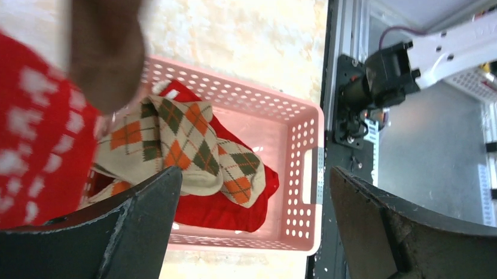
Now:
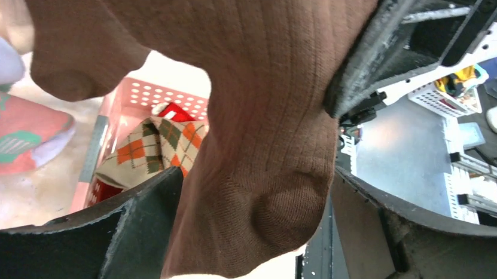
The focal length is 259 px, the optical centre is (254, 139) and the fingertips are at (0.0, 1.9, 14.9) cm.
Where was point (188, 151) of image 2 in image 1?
[190, 136]
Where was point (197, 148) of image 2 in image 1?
[201, 132]
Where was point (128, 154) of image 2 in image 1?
[123, 138]
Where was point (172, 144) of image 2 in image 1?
[172, 128]
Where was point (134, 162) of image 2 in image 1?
[129, 148]
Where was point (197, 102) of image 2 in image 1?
[202, 80]
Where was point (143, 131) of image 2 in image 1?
[141, 112]
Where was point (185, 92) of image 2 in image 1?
[190, 68]
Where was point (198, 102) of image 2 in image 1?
[204, 80]
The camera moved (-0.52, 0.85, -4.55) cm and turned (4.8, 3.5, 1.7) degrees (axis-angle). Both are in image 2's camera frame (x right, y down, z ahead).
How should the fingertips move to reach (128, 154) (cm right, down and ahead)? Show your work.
Same point in image 1: (123, 138)
Lens distortion: small
With the camera's turn undone = (123, 138) rotated by (-4.8, -3.5, -1.7) degrees = (102, 164)
Shift in x = 102 − 128 = -26 px
Pixels from centre = 102 − 254 = -152 px
Depth = (focal length × move right − pixels from centre × move ahead) ÷ shift = (259 × (-0.52) − (-152) × (-4.55)) ÷ (-26) = (-134.68 − 691.6) ÷ (-26) = -826.28 ÷ (-26) = 31.8 cm
Right of the camera = (x − centre x) × depth ÷ focal length = (128 − 254) × 31.8 ÷ 259 = -15.5 cm
Down from the camera = (y − centre y) × depth ÷ focal length = (154 − 139) × 31.8 ÷ 259 = 1.8 cm
From the fingertips = (right, down, depth) − fingertips = (-15.5, 1.8, 31.8) − (0.0, 1.9, 14.9) = (-15.5, -0.1, 16.9) cm
Between the fingers? no
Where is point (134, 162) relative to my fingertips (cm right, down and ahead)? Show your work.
Same point in image 1: (129, 148)
Lens distortion: small
With the camera's turn undone = (129, 148) rotated by (-4.8, -3.5, -1.7) degrees = (109, 175)
Shift in x = 109 − 134 = -25 px
Pixels from centre = 109 − 254 = -145 px
Depth = (focal length × move right − pixels from centre × move ahead) ÷ shift = (259 × (-0.52) − (-145) × (-4.55)) ÷ (-25) = (-134.68 − 659.75) ÷ (-25) = -794.43 ÷ (-25) = 31.8 cm
Right of the camera = (x − centre x) × depth ÷ focal length = (134 − 254) × 31.8 ÷ 259 = -14.7 cm
Down from the camera = (y − centre y) × depth ÷ focal length = (162 − 139) × 31.8 ÷ 259 = 2.8 cm
From the fingertips = (right, down, depth) − fingertips = (-14.7, 2.8, 31.8) − (0.0, 1.9, 14.9) = (-14.7, 0.9, 16.9) cm
Between the fingers? no
